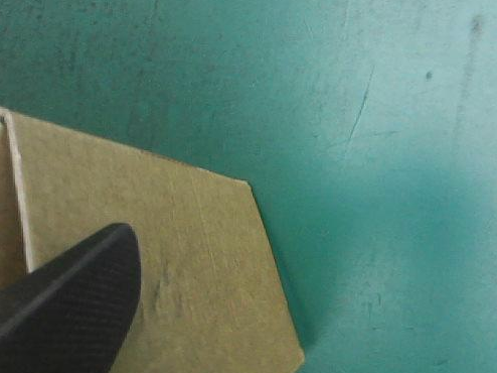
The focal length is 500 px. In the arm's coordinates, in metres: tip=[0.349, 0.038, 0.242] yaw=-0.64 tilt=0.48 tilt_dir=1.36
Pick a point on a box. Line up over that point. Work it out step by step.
Box: at (212, 331)
Going straight down, the gripper lands at: (381, 210)
Gap right in the image ≈ -0.053 m
Gap up in the image ≈ -0.037 m
Image right, in the arm's axes = (cos(yaw), sin(yaw)) = (cos(-0.64), sin(-0.64)) = (0.802, -0.597)
Image up, in the arm's axes = (-sin(yaw), cos(yaw)) = (0.597, 0.802)
Move = gap right × image right + gap up × image up = -0.053 × (0.802, -0.597) + (-0.037) × (0.597, 0.802) = (-0.065, 0.002) m
Target = tip + move = (0.349, 0.038) + (-0.065, 0.002) = (0.284, 0.040) m
Distance to move = √((-0.065)² + 0.002²) = 0.065 m
Lined up to begin with (within 0.02 m)? 0.065 ≥ 0.02, so no
